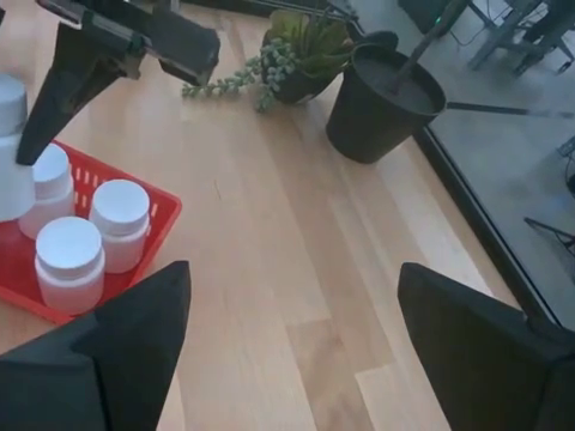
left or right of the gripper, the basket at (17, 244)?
Left
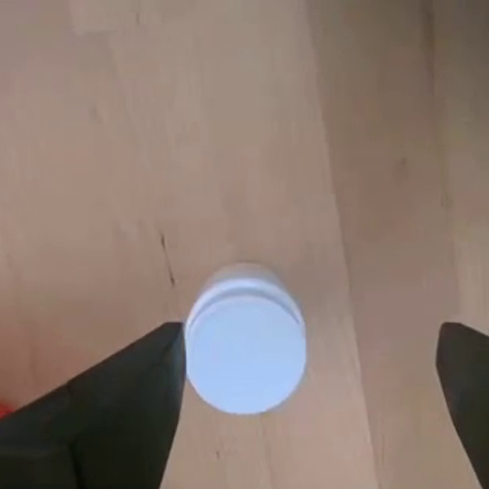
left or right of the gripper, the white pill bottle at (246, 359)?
Left
